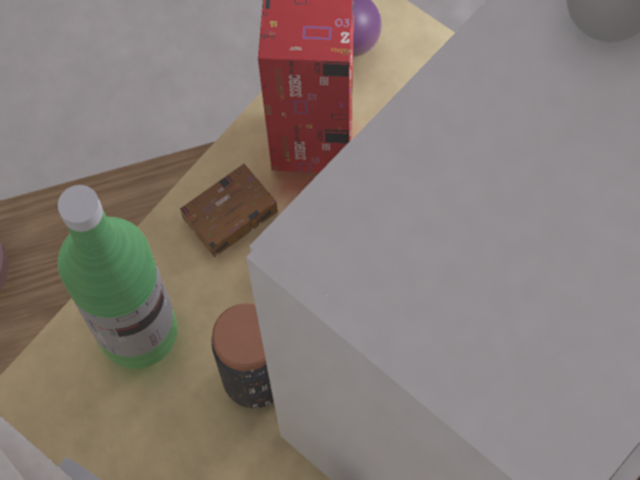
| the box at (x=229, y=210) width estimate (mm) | 57 |
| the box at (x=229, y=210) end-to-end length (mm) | 80 |
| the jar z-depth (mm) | 1116 |
